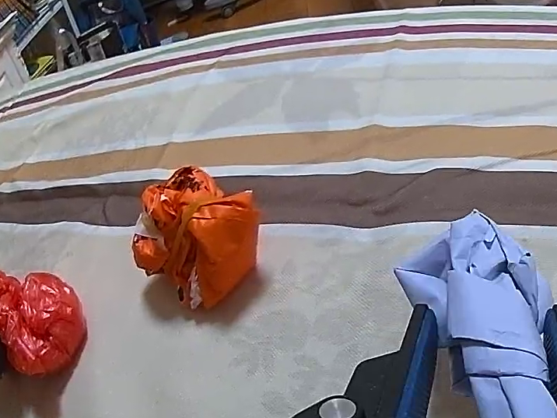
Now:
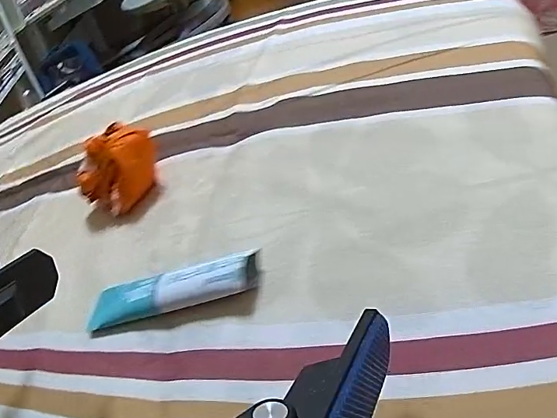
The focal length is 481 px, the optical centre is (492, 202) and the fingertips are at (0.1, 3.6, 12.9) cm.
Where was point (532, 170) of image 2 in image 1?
out of view
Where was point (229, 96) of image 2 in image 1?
[350, 137]
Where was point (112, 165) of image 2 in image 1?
[189, 238]
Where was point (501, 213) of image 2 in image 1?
out of view
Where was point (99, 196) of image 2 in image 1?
[167, 273]
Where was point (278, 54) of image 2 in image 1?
[412, 81]
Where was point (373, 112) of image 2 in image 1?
out of view
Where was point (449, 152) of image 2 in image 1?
out of view
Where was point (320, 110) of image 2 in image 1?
[501, 198]
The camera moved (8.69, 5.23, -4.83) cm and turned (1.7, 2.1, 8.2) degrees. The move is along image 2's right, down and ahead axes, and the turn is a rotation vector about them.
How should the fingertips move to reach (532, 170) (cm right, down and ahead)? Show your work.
Match in image 1: out of view, so can't triangulate
Depth ≈ 19.5 cm
Right of the camera = (x − centre x) × depth / focal length = (532 − 492) × 19.5 / 481 = 1.6 cm
Down from the camera = (y − centre y) × depth / focal length = (170 − 202) × 19.5 / 481 = -1.3 cm
From the fingertips = (right, down, depth) − fingertips = (1.6, -1.3, 19.5) − (0.1, 3.6, 12.9) = (1.5, -4.9, 6.6) cm
Between the fingers? no
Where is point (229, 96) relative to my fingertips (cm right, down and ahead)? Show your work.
Match in image 1: (350, 137)
Lens distortion: too large to triangulate
Depth ≈ 26.2 cm
Right of the camera ≈ -16.4 cm
Down from the camera ≈ -6.6 cm
From the fingertips = (right, down, depth) − fingertips = (-16.4, -6.6, 26.2) − (0.1, 3.6, 12.9) = (-16.5, -10.2, 13.3) cm
Between the fingers? no
